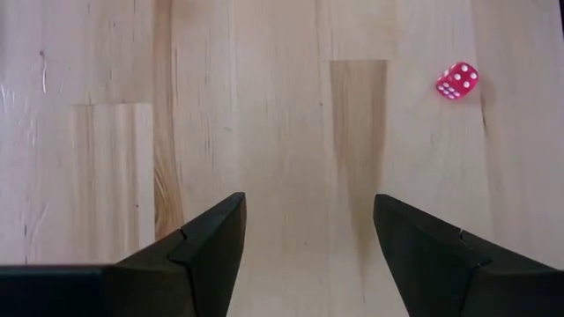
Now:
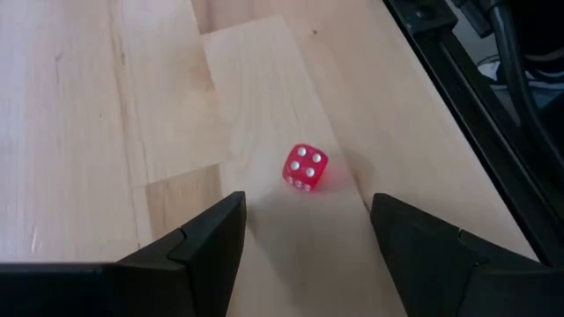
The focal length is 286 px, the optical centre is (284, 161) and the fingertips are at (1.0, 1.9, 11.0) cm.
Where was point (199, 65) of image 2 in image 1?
out of view
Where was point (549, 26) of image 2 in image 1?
out of view
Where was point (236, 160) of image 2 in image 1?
[402, 61]
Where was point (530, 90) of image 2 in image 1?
out of view
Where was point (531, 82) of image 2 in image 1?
out of view
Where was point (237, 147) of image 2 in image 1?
[404, 50]
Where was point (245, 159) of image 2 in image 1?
[409, 63]
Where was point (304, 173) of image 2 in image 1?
[462, 84]
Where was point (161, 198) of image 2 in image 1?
[341, 76]
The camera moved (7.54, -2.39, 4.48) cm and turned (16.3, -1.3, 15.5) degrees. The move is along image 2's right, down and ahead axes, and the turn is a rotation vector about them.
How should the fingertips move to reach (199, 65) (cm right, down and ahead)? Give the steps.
Same point in image 1: out of view, so can't triangulate
Depth ≈ 13.5 cm
Right of the camera = (x − centre x) × depth / focal length = (199 − 284) × 13.5 / 286 = -4.0 cm
Down from the camera = (y − centre y) × depth / focal length = (65 − 161) × 13.5 / 286 = -4.5 cm
From the fingertips = (right, down, depth) − fingertips = (-4.0, -4.5, 13.5) − (1.0, 1.9, 11.0) = (-5.0, -6.4, 2.5) cm
Would the fingertips close on that exact spot? no
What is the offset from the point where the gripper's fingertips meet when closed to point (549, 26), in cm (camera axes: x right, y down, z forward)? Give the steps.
Same point in image 1: out of view, so can't triangulate
Depth ≈ 9.8 cm
Right of the camera = (x − centre x) × depth / focal length = (549 − 284) × 9.8 / 286 = 9.1 cm
Down from the camera = (y − centre y) × depth / focal length = (26 − 161) × 9.8 / 286 = -4.6 cm
From the fingertips = (right, down, depth) − fingertips = (9.1, -4.6, 9.8) − (1.0, 1.9, 11.0) = (8.1, -6.5, -1.2) cm
Would the fingertips close on that exact spot? no
